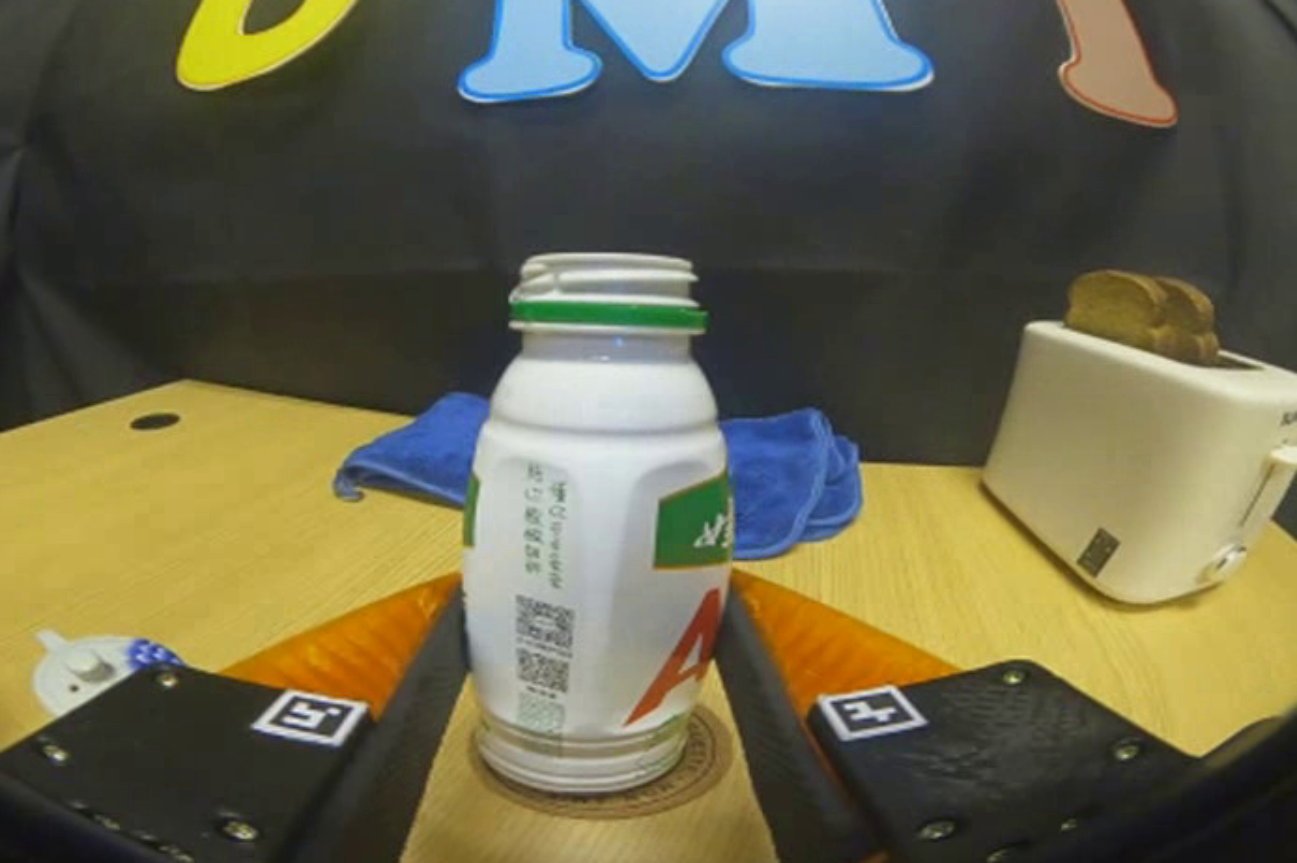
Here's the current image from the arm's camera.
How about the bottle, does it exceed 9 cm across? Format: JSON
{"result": false}

